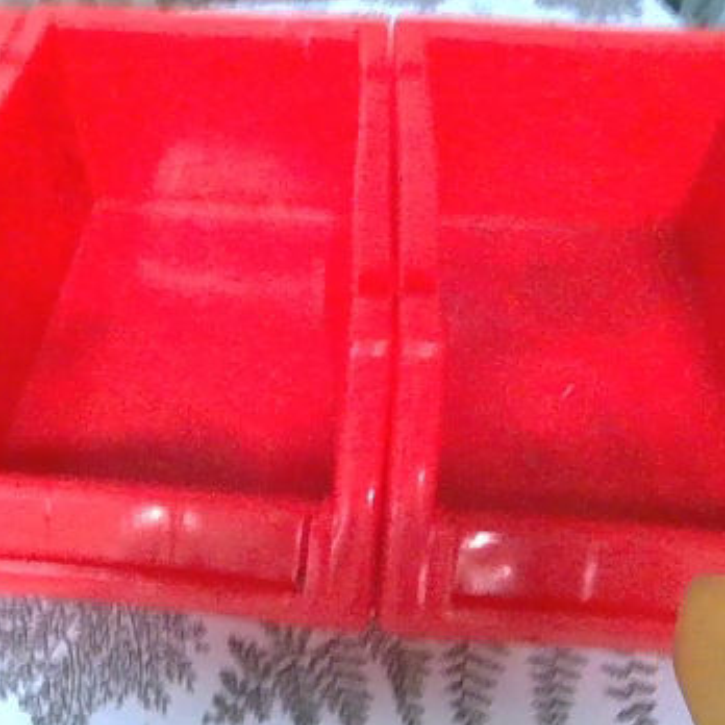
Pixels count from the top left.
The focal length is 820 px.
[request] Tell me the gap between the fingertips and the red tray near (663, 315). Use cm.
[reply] 22.8
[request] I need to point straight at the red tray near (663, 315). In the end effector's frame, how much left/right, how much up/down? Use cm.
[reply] right 13.5 / down 4.5
